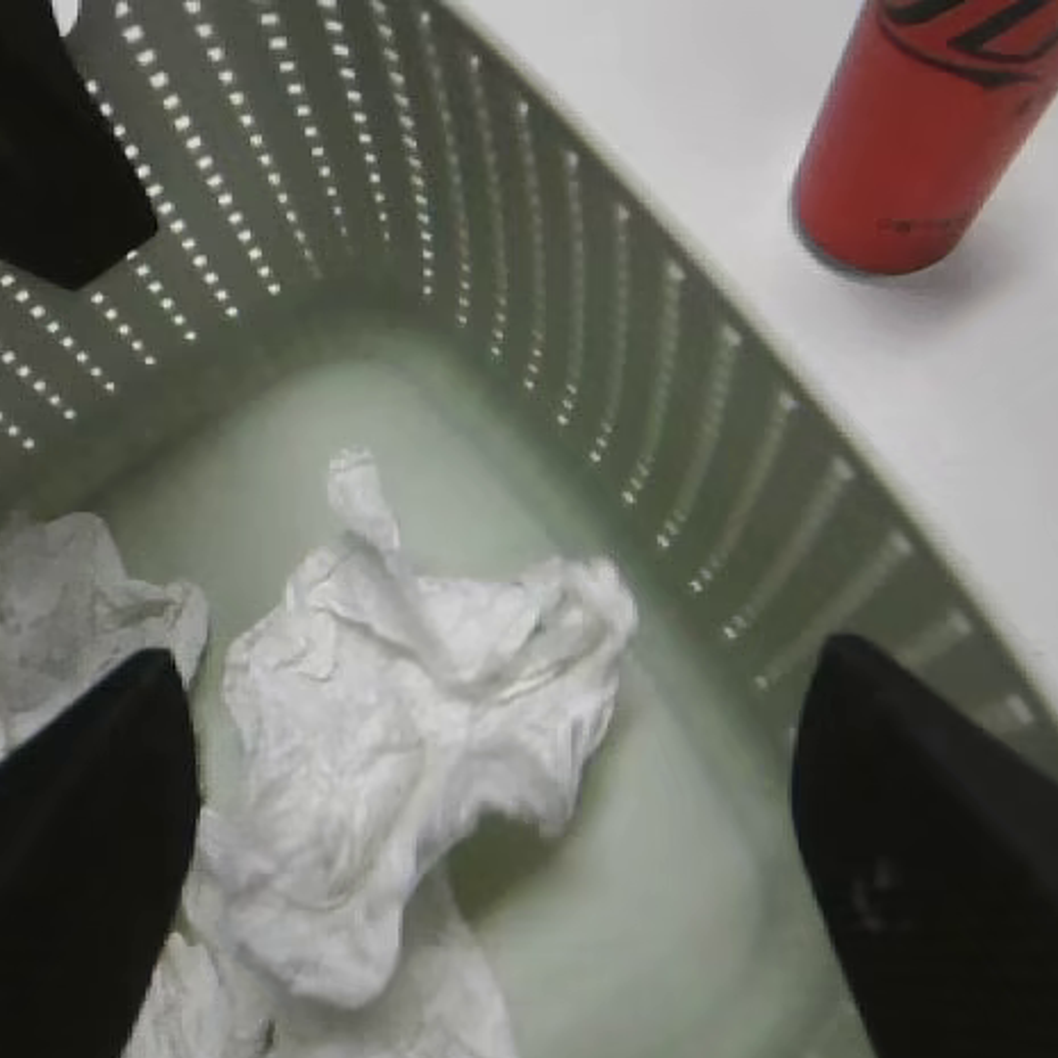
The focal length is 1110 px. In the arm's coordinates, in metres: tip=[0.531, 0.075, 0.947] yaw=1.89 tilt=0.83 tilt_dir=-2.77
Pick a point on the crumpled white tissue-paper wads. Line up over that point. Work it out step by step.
Crumpled white tissue-paper wads: pixel (397, 751)
Where the gripper would land: (534, 875)
Error right in the picture ≈ -0.029 m
Error up in the picture ≈ 0.022 m
Picture right, in the arm's axes = (cos(yaw), sin(yaw)) = (cos(1.89), sin(1.89)) = (-0.314, 0.949)
Picture up, in the arm's axes = (-sin(yaw), cos(yaw)) = (-0.949, -0.314)
Move = error right × picture right + error up × picture up = -0.029 × (-0.314, 0.949) + 0.022 × (-0.949, -0.314) = (-0.012, -0.034) m
Goal = tip + move = (0.531, 0.075) + (-0.012, -0.034) = (0.519, 0.041) m
Distance to move = √((-0.012)² + (-0.034)²) = 0.036 m
Lined up to begin with (within 0.02 m)? 0.036 ≥ 0.02, so no
